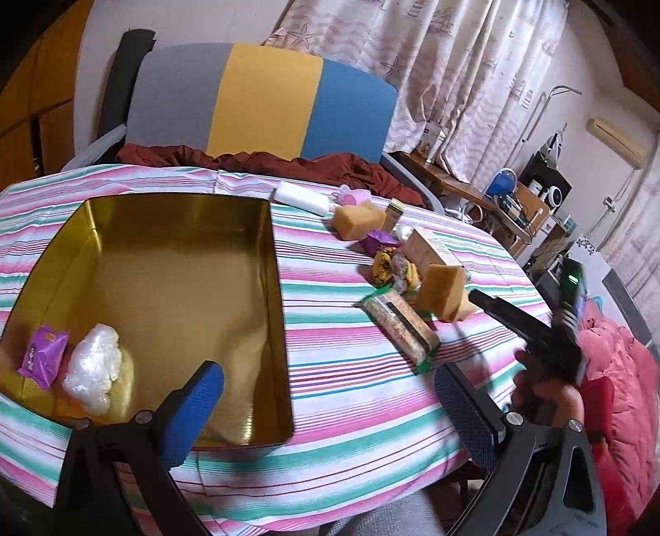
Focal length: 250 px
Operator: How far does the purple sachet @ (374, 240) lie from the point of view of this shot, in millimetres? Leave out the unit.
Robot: 371
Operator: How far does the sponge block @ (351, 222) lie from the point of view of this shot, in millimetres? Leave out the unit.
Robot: 378
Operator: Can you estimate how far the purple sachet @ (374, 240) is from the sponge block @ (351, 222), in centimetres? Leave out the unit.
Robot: 4.6
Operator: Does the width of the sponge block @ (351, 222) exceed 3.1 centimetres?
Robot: Yes
